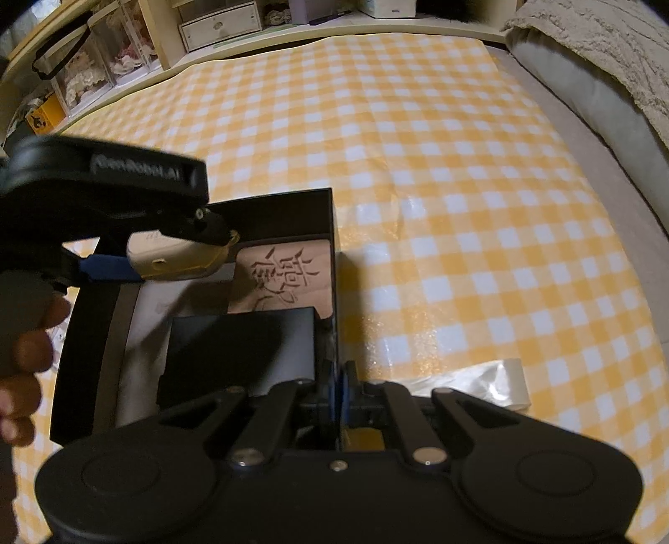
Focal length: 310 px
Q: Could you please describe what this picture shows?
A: A hand-held gripper is working over an open black box holding a few items, on a table with a checked cloth, with shelves behind it and bedding or a cushion at the upper right.
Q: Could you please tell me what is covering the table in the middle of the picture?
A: A yellow and white checked tablecloth
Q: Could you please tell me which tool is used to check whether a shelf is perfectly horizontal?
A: A spirit level
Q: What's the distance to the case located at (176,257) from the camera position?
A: about 17.2 cm
